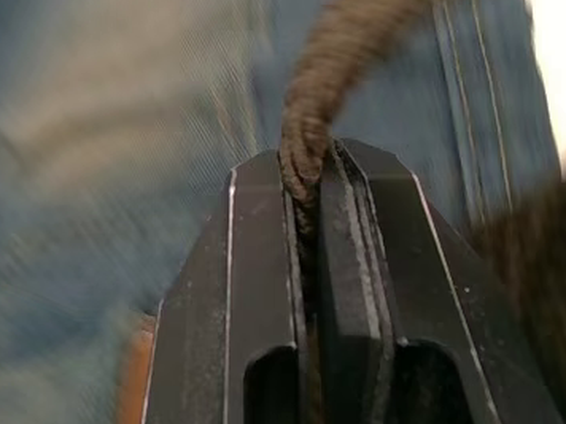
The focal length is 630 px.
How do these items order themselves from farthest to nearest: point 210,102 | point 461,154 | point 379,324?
point 210,102 > point 461,154 > point 379,324

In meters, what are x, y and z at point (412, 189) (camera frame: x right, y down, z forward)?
(0.015, -0.003, 0.074)

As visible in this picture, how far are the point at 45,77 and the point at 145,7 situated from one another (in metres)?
0.05

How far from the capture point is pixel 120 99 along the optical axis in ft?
0.75

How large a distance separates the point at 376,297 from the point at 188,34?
19.0cm

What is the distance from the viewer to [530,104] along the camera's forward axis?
0.16 metres

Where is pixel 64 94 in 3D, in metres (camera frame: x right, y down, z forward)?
(-0.086, -0.046, 0.241)

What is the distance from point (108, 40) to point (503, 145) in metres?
0.16

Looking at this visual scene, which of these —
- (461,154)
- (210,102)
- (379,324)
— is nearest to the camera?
(379,324)

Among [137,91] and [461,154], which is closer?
[461,154]

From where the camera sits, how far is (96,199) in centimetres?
20.9

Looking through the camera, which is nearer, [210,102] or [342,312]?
[342,312]

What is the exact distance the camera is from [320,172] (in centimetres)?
7.6

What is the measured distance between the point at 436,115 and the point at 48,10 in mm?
190

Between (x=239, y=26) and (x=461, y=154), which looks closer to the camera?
(x=461, y=154)

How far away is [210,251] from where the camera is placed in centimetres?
7.0

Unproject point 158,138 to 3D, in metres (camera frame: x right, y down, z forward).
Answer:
(-0.043, -0.025, 0.211)

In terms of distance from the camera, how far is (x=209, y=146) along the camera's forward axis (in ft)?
0.66

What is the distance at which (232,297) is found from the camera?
2.56 inches

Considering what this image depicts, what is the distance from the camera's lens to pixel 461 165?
160mm

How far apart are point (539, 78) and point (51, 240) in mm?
159

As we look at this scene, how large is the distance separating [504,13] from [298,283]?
0.14 metres

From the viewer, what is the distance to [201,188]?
0.19 m
